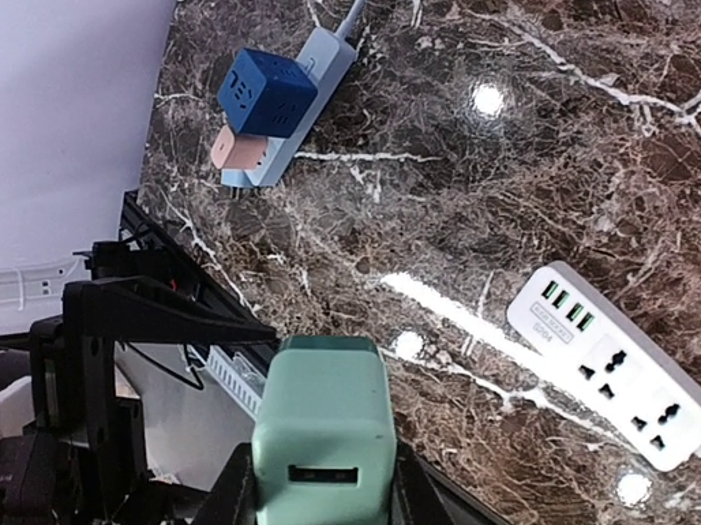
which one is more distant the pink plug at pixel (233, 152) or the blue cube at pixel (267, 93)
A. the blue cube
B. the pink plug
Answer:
B.
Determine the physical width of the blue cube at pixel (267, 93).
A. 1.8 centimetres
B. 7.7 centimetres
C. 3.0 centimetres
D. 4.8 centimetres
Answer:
B.
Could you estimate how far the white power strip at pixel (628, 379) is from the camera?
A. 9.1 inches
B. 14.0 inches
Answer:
A.
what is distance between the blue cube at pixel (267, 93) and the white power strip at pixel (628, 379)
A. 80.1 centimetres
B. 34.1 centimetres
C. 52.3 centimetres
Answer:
B.
